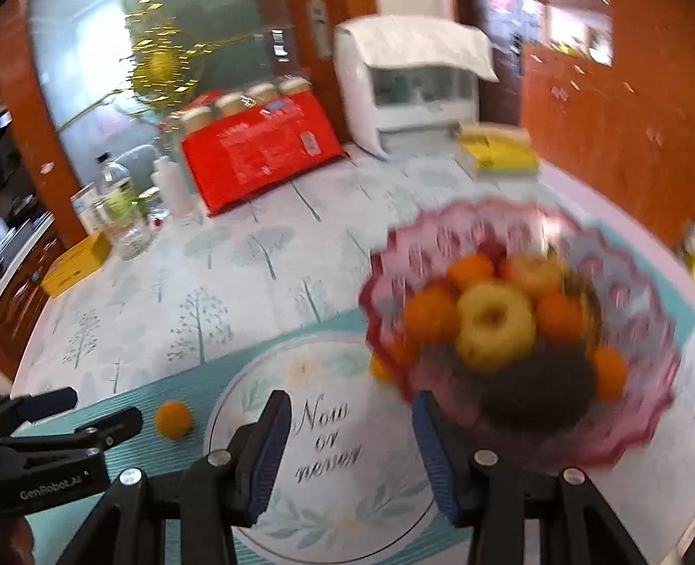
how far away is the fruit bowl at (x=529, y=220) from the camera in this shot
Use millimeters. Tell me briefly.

Close to 290 mm.

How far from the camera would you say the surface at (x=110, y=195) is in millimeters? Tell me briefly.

About 492 mm.

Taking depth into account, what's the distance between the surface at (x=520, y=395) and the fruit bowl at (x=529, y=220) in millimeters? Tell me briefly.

About 221 mm apart.

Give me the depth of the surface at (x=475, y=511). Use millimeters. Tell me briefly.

Its depth is about 56 mm.

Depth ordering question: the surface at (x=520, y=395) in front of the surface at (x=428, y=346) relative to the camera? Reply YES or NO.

YES

